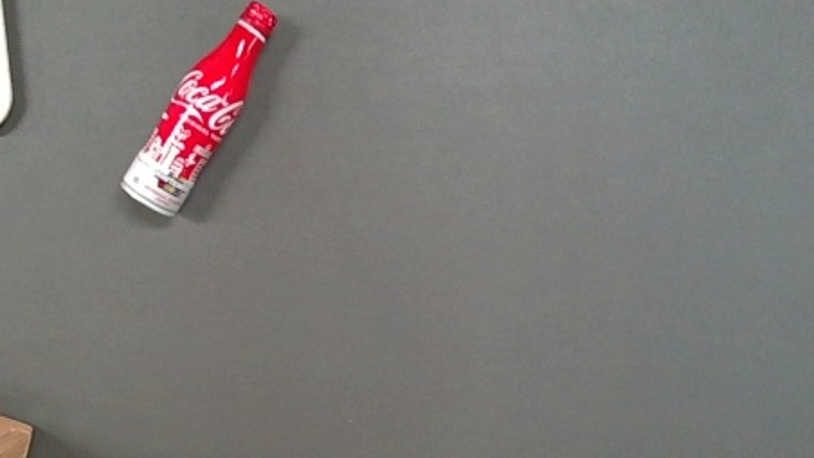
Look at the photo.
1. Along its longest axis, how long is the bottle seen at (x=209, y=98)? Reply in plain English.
Looks like 18.7cm.
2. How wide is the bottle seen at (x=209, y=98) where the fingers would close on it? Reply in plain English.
About 5.3cm.
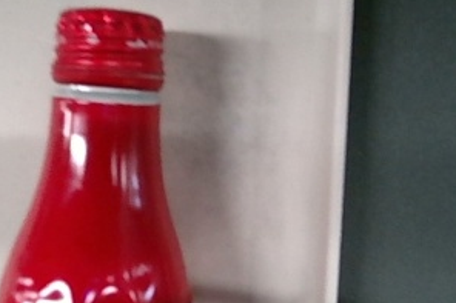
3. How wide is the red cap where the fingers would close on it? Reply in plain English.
About 2.6cm.
